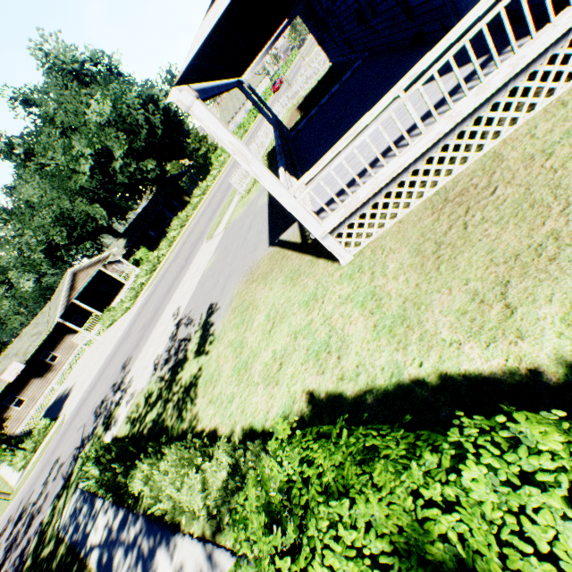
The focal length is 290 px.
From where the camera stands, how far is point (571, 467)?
1.22 meters

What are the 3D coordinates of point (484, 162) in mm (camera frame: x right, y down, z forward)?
(3536, -2201, 5086)

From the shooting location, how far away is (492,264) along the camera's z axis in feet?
12.7

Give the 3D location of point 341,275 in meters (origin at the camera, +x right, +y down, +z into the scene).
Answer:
(1.21, -0.22, 6.21)

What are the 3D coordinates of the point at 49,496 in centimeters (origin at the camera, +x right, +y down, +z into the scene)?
(-1006, 896, 1217)

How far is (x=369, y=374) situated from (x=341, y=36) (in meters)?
16.9

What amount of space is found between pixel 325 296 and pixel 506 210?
3.38 m

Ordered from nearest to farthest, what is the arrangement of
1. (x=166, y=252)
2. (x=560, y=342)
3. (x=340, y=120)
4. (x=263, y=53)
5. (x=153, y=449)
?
(x=560, y=342) → (x=153, y=449) → (x=340, y=120) → (x=263, y=53) → (x=166, y=252)

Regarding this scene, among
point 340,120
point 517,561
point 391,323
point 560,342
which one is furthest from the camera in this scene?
point 340,120

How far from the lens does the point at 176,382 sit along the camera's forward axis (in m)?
9.37

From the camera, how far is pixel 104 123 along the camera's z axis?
32.5 meters

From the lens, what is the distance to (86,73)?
1389 inches

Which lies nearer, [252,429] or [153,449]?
[252,429]

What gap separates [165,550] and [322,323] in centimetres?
493

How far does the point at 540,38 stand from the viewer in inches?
168

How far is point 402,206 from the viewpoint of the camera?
6.07 meters

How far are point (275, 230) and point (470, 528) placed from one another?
9.68m

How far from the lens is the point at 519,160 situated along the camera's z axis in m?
4.56

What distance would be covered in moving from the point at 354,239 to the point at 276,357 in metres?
3.05

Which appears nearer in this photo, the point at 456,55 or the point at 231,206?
the point at 456,55

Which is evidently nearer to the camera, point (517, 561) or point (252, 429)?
point (517, 561)

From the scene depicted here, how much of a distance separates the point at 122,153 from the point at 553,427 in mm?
39519

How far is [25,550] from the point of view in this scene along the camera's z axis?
1041 cm
